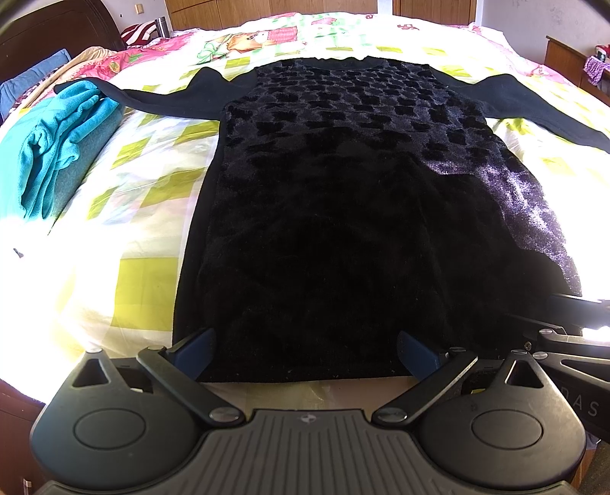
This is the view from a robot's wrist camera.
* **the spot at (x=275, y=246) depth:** 17.3 centimeters
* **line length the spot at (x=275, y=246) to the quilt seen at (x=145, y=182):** 17.6 centimeters
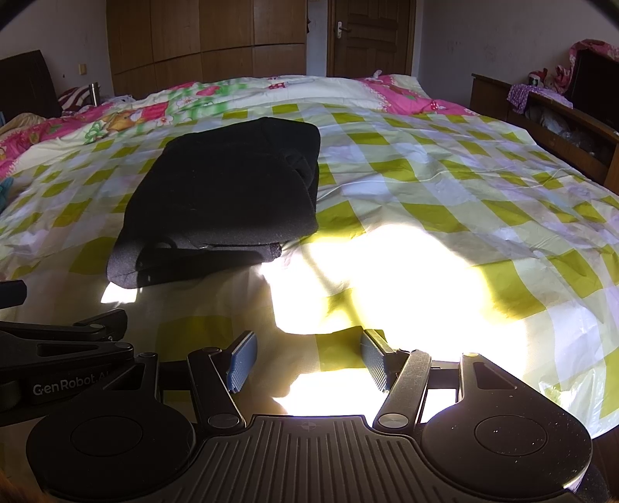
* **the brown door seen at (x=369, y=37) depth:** 210.0 centimeters
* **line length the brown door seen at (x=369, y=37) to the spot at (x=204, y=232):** 298.1 centimeters
